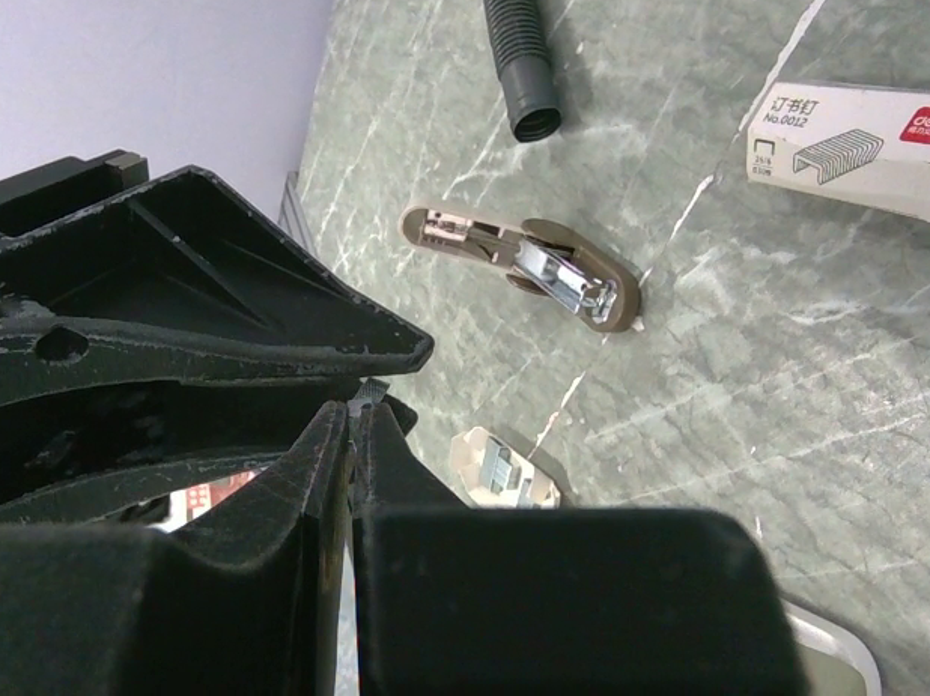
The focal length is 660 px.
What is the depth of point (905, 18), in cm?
17.0
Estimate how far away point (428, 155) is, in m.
0.436
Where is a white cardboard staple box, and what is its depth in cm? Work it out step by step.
Location: (900, 151)
Opposite edges: (873, 207), (882, 89)
Size in pixels = √((882 − 873)² + (207 − 89)²) = 118 px
True size ≈ 2.9 cm
Depth = focal length × true size ÷ size in pixels = 660 × 2.9 ÷ 118 = 16.2 cm
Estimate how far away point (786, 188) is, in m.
0.201
